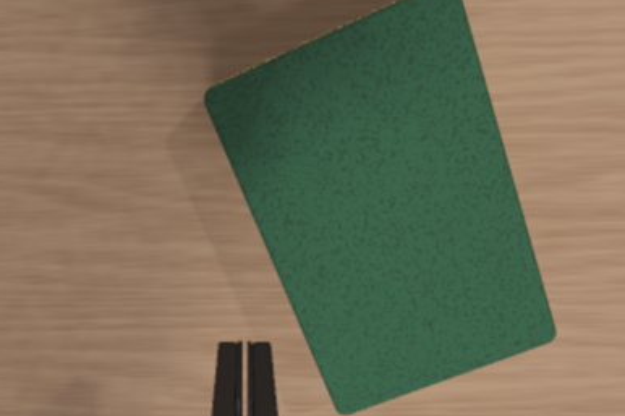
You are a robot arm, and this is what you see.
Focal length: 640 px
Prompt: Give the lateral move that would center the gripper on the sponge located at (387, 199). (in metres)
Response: 0.040 m right

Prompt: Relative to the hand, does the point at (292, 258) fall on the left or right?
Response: right

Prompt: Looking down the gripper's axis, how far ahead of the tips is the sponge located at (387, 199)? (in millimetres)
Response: approximately 80 mm

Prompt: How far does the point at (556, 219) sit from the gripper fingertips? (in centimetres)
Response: approximately 15.0 cm

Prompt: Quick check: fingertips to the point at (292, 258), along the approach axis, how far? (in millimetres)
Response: approximately 80 mm

